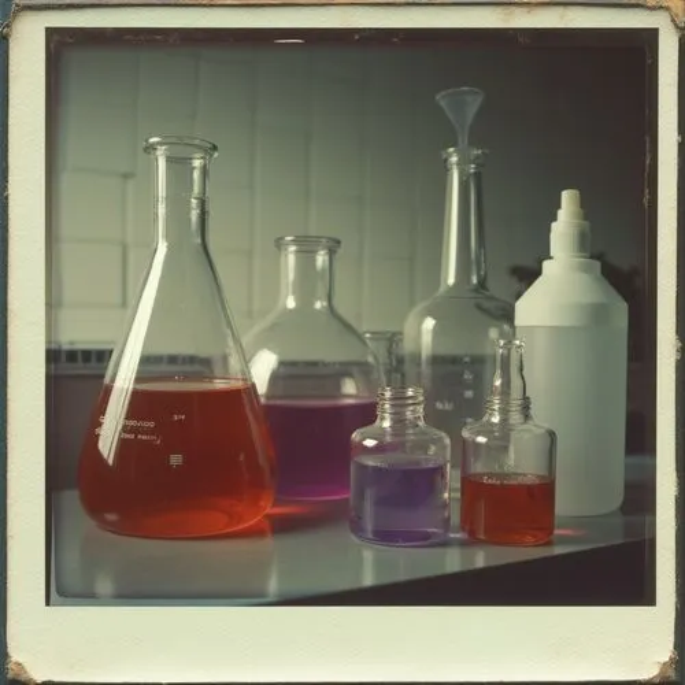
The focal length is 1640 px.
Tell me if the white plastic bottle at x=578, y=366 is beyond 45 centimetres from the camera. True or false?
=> True
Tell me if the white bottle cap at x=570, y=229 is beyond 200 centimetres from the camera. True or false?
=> False
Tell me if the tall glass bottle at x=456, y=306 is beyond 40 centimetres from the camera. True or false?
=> True
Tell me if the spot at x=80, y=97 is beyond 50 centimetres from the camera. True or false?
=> True
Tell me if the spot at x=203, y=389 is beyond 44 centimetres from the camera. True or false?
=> True
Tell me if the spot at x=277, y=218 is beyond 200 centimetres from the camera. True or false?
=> False
